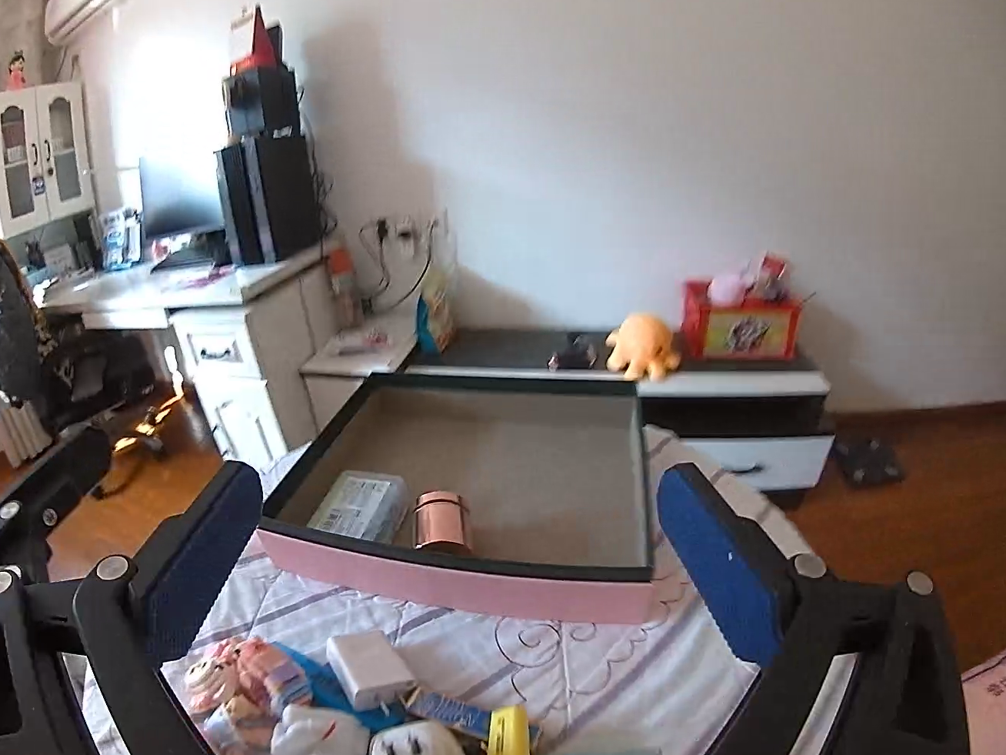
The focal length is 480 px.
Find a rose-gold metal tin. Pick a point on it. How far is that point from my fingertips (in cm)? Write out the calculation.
Where the fingertips would meet: pixel (460, 463), depth ≈ 12.9 cm
Rose-gold metal tin: pixel (443, 519), depth ≈ 31.4 cm
Forward = object depth - fingertip depth = 31.4 - 12.9 = 18.5 cm
Right of the fingertips ≈ -1.1 cm
Down from the fingertips ≈ 9.4 cm
Distance = sqrt(forward^2 + right^2 + down^2) = sqrt(18.5^2 + (-1.1)^2 + 9.4^2) = 20.8 cm
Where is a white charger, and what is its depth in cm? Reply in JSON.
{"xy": [371, 658], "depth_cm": 22.6}
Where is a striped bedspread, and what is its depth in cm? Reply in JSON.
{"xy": [619, 645], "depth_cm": 23.7}
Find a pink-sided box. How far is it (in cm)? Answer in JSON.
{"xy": [466, 579], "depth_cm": 27.0}
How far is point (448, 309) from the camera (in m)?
1.48
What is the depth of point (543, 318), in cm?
149.5
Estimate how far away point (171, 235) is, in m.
1.55
